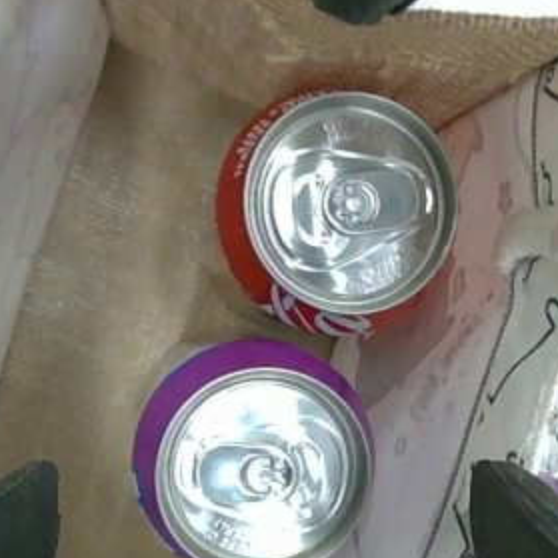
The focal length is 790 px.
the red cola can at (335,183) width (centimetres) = 5.9
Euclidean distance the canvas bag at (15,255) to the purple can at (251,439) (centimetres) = 12.5
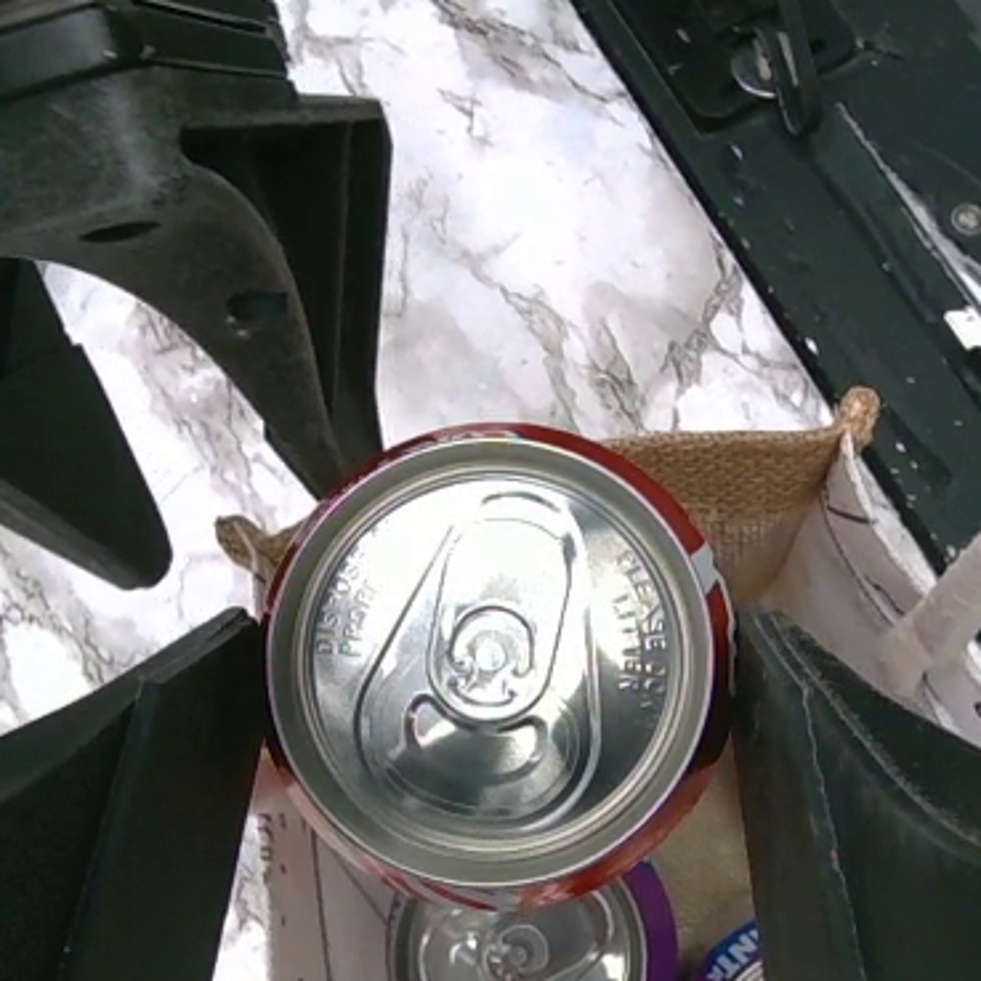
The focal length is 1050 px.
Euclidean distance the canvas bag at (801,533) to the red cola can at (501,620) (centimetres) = 12.6
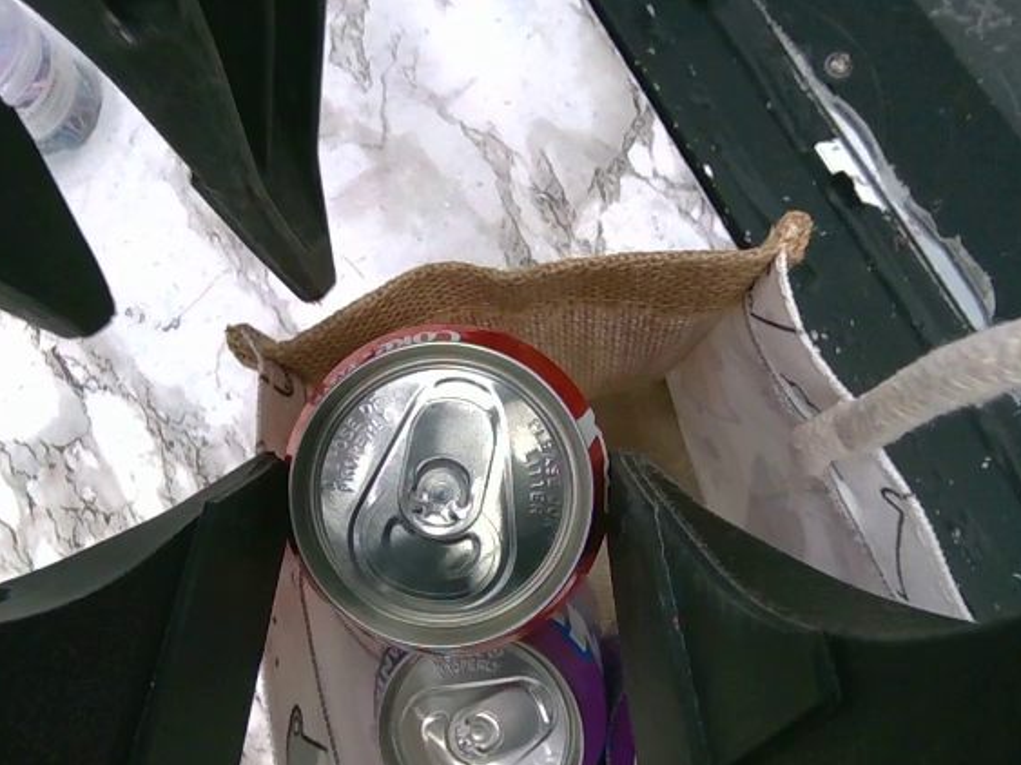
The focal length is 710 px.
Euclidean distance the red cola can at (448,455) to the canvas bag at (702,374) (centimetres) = 13.4
